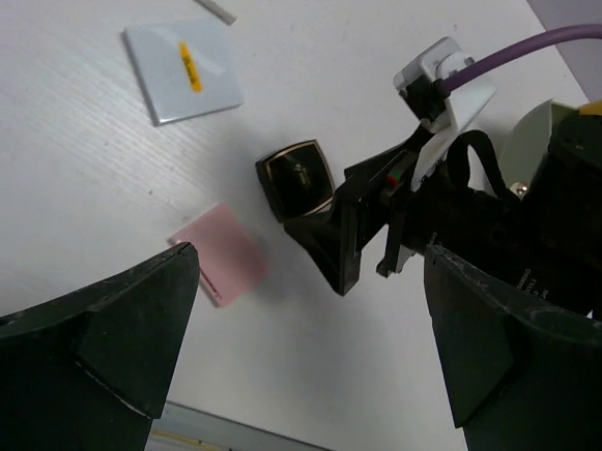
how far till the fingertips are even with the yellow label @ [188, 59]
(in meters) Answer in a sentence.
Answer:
The approach-axis offset between the TCP and the yellow label @ [188, 59] is 0.218 m.
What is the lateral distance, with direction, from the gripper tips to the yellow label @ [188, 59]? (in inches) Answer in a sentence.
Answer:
Measured left/right from the fingertips, the yellow label @ [188, 59] sits 4.2 in left.
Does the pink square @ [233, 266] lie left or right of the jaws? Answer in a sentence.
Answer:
Relative to my fingers, the pink square @ [233, 266] is on my left.
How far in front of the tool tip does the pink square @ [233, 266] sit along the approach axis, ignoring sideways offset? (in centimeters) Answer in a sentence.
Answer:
Measured along the approach axis, the fingertips are short of the pink square @ [233, 266] by 9.8 cm.
